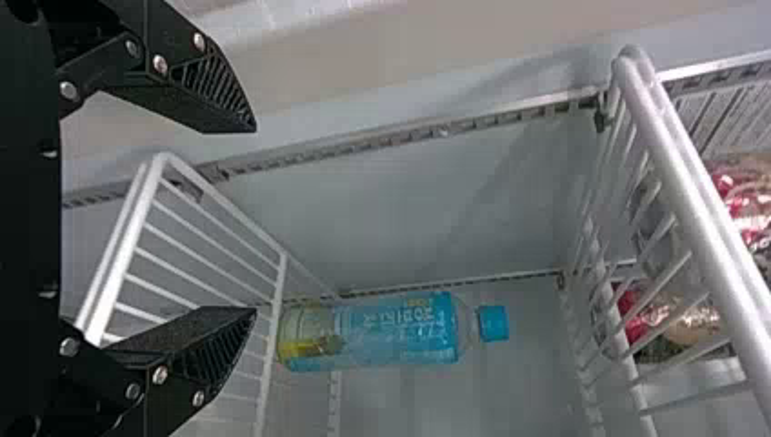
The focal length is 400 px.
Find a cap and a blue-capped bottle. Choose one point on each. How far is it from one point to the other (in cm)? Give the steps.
Cap: at (493, 317), depth ≈ 32.7 cm
Blue-capped bottle: at (415, 328), depth ≈ 32.5 cm
Offset in the image plane ≈ 6.5 cm
Depth offset = 32.7 − 32.5 = 0.2 cm
Total distance = √(offset in the image plane² + depth offset²) = √(6.5² + 0.2²) = 6.5 cm
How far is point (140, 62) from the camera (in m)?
0.119
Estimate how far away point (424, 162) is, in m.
0.286
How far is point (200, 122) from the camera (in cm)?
16.7
